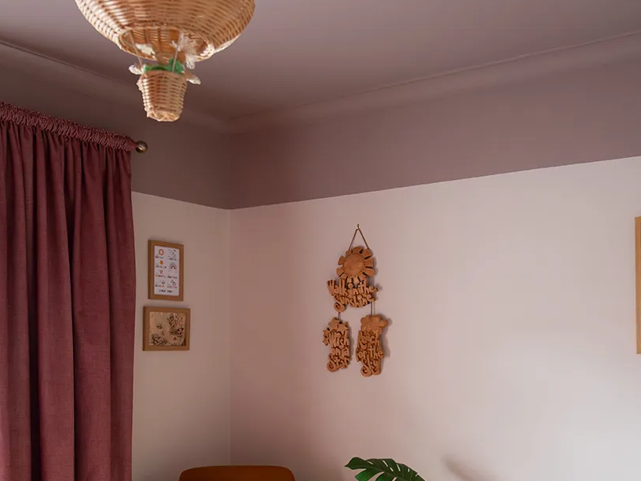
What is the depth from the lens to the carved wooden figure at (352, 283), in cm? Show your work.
Opposite edges: (353, 246), (353, 307)
True size across the line of sight ≈ 26.6 cm
Size in pixels = 307 − 246 = 61 px
Focal length ≈ 750 px
Distance from the camera = focal length × true size / size in pixels = 750 × 26.6 / 61 = 327.0 cm
